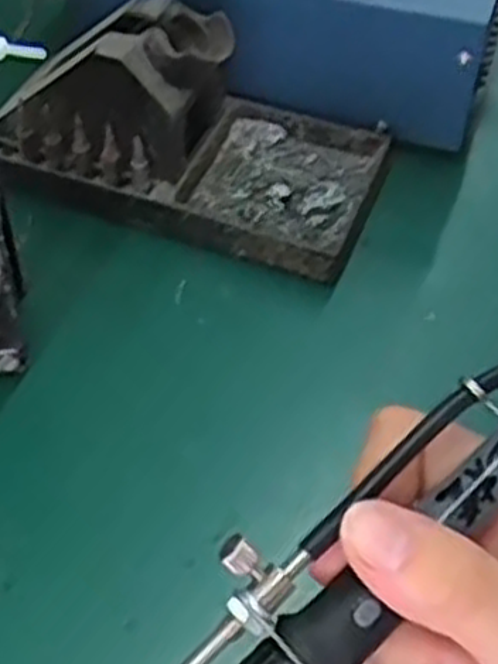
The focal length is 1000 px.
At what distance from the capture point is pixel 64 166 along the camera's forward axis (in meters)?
0.39

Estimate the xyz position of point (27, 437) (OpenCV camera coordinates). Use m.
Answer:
(-0.073, 0.034, 0.329)

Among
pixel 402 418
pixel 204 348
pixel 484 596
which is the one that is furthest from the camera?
pixel 204 348

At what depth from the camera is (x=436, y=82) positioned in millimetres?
397

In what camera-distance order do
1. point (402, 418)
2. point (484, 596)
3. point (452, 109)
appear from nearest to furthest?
1. point (484, 596)
2. point (402, 418)
3. point (452, 109)

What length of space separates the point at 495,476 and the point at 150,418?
0.14 m

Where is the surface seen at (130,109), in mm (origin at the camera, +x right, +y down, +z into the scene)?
(-44, -83, 364)

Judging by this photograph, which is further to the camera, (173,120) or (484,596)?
(173,120)

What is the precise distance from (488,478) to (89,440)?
14.6 cm

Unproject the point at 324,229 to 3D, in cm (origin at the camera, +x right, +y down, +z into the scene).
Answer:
(3.0, -4.0, 39.1)

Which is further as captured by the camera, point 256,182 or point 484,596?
point 256,182

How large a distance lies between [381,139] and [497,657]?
24.1cm

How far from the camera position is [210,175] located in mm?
407

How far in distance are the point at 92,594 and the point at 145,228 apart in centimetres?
14.9

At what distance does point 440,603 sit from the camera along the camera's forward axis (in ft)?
0.71

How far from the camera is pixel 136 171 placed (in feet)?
1.25

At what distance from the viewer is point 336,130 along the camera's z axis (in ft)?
1.35

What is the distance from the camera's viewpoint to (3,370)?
1.115 feet

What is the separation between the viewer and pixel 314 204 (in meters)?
0.40

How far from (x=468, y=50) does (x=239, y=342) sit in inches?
5.65

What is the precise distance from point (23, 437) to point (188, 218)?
0.11m

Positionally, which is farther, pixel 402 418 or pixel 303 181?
pixel 303 181

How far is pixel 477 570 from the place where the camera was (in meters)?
0.22
